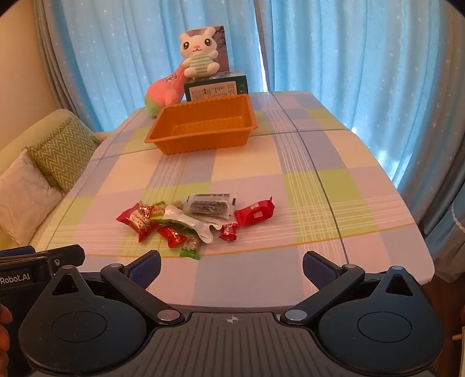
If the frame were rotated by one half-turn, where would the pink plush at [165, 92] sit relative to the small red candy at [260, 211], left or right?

right

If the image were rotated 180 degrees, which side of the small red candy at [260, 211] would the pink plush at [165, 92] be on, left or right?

right

